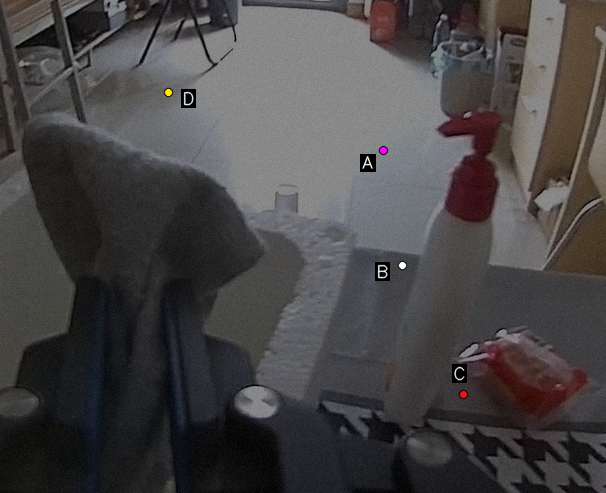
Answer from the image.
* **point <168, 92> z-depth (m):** 2.495
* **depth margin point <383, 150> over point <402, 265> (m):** 1.732
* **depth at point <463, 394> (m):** 0.378
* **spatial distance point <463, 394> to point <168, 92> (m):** 2.384
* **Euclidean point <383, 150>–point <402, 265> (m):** 1.790
